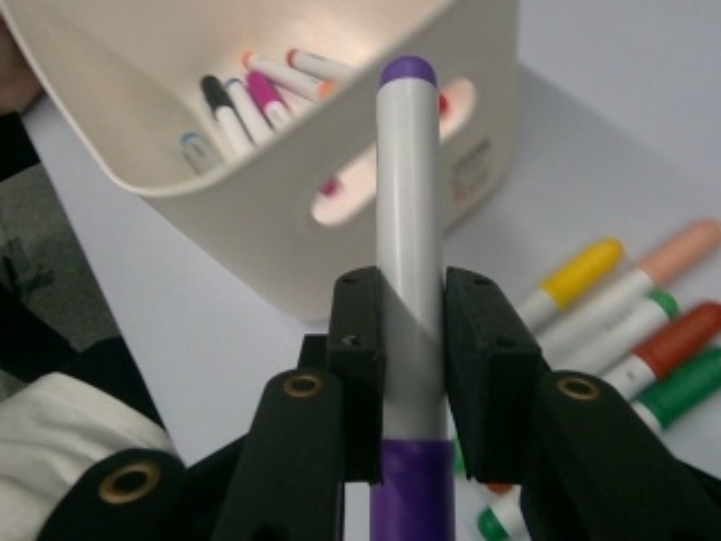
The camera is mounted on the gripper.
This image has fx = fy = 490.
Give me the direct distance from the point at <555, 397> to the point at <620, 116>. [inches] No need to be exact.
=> 11
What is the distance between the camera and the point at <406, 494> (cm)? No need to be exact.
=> 8
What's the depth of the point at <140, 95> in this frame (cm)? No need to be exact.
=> 35
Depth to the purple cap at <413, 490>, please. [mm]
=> 84
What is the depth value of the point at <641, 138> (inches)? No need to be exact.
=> 11
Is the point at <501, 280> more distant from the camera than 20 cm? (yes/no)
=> Yes.
